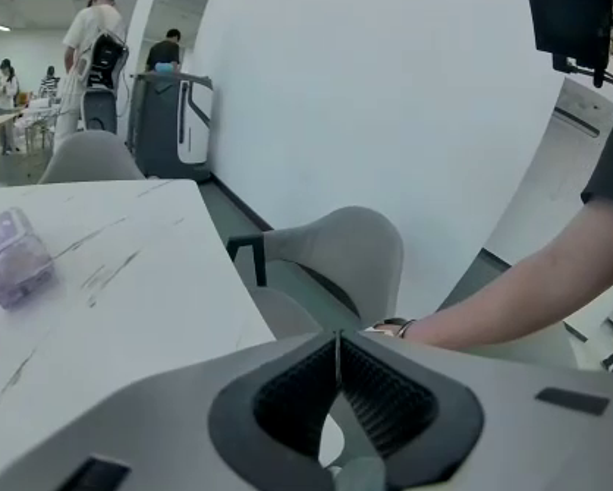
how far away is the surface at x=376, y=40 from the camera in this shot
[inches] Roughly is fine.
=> 31
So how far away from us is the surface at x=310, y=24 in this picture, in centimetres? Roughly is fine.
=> 100
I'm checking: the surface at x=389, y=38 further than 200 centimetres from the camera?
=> no
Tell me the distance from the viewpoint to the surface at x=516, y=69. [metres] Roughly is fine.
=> 0.46
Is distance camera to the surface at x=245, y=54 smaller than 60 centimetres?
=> no
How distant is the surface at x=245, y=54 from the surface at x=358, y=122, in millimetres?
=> 1357
